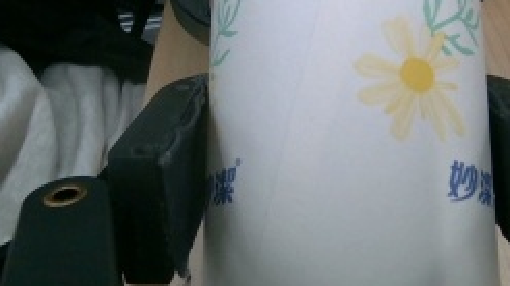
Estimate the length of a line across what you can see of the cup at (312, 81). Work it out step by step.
Physical size ~ 5.1 cm
Edge pixels: (212, 81), (484, 81)
Size in pixels = 484 - 212 = 272 px
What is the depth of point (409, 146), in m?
0.07
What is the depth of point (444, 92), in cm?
7.6
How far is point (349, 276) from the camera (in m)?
0.07
